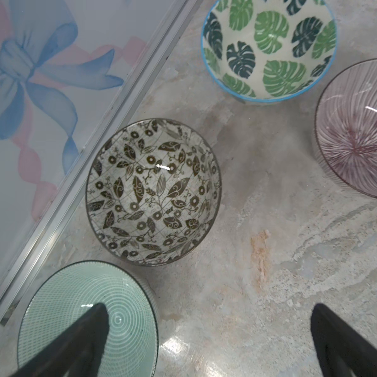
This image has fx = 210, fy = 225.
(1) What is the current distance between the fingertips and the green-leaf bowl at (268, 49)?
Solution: about 255 millimetres
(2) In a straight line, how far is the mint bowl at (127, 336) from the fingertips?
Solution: about 168 millimetres
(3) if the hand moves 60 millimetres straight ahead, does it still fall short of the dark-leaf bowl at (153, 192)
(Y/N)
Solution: Y
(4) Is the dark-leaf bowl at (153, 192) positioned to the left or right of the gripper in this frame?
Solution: left
